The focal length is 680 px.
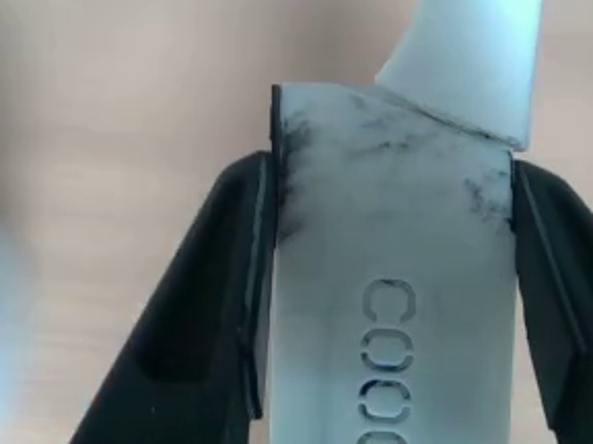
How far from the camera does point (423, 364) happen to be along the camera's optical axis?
125 mm

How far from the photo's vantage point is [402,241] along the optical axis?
0.12 meters

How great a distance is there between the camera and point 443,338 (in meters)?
0.12

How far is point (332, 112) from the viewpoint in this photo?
126 millimetres

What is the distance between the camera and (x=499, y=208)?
0.12 metres

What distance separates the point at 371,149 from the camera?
0.409 ft

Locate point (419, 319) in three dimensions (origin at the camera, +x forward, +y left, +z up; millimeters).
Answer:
(125, -23, -18)

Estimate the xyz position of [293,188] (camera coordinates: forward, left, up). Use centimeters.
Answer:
(12.6, 0.0, 0.6)

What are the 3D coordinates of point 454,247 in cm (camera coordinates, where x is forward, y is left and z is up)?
(12.4, -3.0, -0.5)

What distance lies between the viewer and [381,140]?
12.5cm

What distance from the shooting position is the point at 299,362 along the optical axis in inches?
4.97

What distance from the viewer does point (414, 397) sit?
4.92 inches
